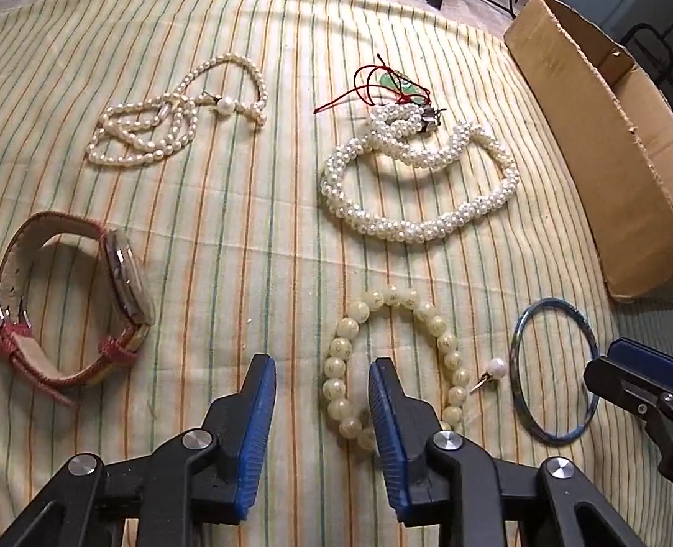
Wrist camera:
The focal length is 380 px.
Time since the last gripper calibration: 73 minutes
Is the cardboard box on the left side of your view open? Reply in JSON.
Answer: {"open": true, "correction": "The cardboard box is on the right side, not the left."}
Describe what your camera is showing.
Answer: Several pieces of jewelry and a watch are spread out on a striped cloth beside a cardboard box, with gripper jaws reaching in from the edges.
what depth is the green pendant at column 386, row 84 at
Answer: about 197 millimeters
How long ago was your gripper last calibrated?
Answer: My gripper was last calibrated 73 minutes ago.
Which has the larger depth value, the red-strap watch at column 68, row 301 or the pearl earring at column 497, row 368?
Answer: the pearl earring
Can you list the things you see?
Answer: I see a watch, pearl-like bead strands, a pale beaded bracelet, a blue bangle, a small pin with a white bead, a green piece on red cord, a cardboard box and black-and-blue grippers.
